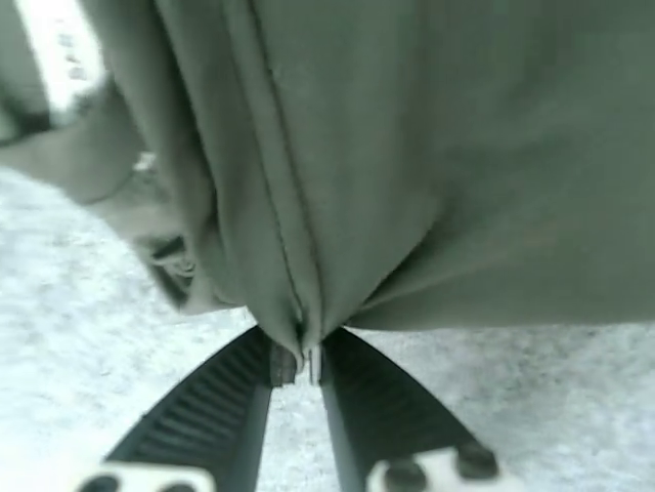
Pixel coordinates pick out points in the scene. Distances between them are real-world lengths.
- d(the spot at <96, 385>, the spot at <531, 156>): 158 millimeters.
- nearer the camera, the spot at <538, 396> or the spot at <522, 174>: The spot at <522, 174>.
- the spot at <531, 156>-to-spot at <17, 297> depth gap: 27 millimeters.
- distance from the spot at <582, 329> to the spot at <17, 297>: 187 millimeters.
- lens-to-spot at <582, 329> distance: 162 millimeters.
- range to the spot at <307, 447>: 184 millimeters.
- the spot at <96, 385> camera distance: 164 millimeters.
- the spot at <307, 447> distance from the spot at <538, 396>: 92 millimeters.
